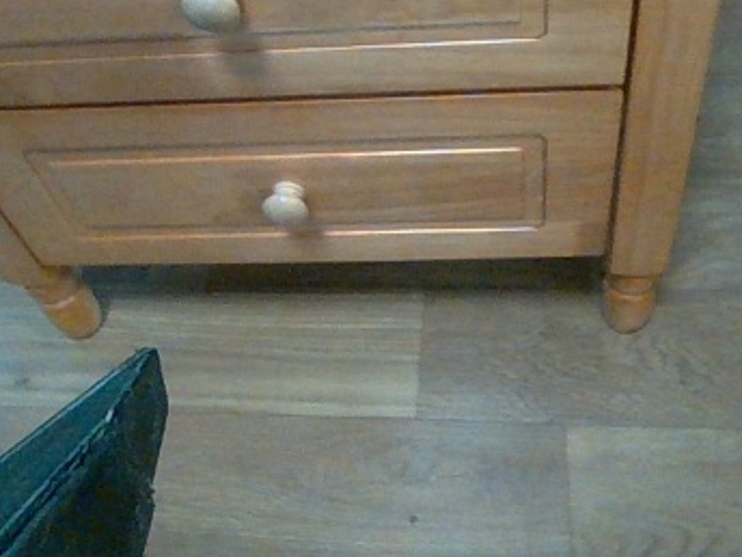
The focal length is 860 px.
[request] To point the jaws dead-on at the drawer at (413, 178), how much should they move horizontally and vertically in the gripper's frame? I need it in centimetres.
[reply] To center the drawer at (413, 178) on the tool axis, the gripper moves 1.9 cm to the left and 17.3 cm down.
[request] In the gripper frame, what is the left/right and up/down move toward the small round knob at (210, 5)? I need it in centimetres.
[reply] The sideways and vertical offset from the gripper's axis to the small round knob at (210, 5) is 10.4 cm to the left and 5.2 cm down.
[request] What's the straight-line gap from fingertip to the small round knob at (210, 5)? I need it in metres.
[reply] The Euclidean distance from the gripper fingertips to the small round knob at (210, 5) is 0.307 m.
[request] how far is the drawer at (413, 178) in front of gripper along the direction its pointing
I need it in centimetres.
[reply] The forward distance from the fingertips along the tool axis to the drawer at (413, 178) is 34.4 cm.
